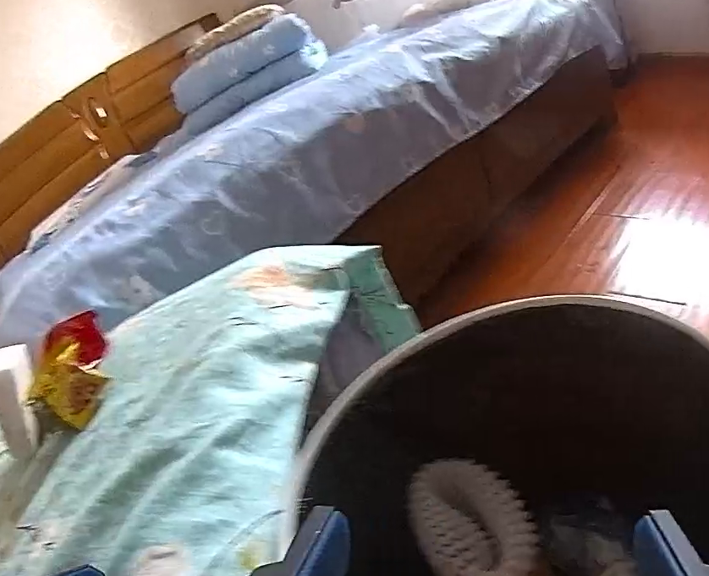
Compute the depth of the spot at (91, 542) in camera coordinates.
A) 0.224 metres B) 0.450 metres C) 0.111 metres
A)
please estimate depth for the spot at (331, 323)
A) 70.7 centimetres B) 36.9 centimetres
B)
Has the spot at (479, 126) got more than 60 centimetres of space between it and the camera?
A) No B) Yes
B)
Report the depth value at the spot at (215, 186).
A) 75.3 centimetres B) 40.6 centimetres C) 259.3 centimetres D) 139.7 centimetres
A)
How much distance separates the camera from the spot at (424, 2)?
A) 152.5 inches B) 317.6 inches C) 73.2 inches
C)
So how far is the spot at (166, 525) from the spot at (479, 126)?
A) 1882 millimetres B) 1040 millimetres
B)
